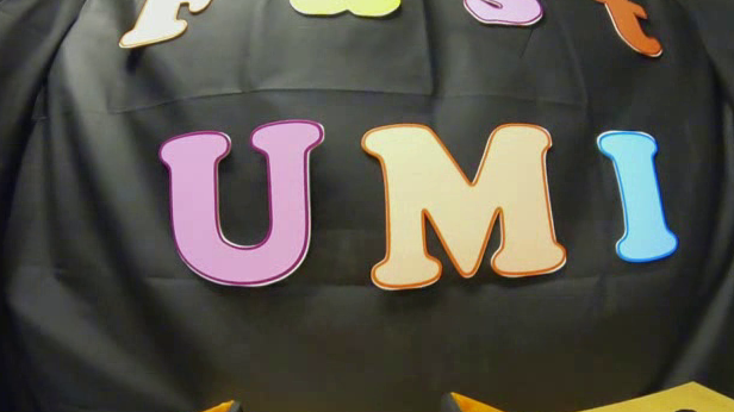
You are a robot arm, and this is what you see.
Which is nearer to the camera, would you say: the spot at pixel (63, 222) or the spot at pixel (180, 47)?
the spot at pixel (63, 222)
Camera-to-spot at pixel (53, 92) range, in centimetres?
roughly 63.0 cm
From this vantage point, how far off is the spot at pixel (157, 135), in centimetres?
roughly 65.4 cm
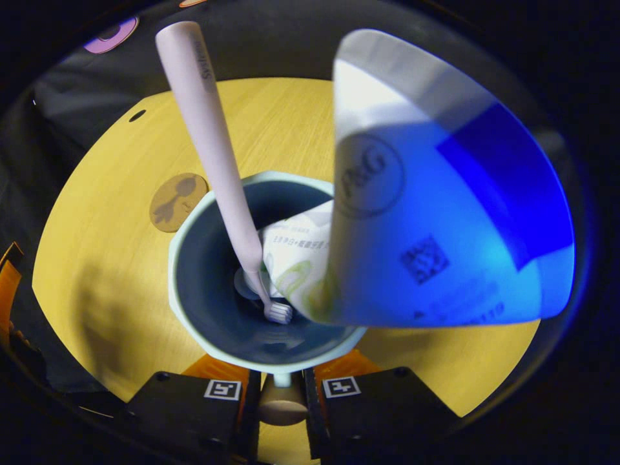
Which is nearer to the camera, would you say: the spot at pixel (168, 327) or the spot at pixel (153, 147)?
the spot at pixel (168, 327)
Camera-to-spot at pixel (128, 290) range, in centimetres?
roughly 16.9 cm
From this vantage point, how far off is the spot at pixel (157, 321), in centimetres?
roughly 15.8 cm
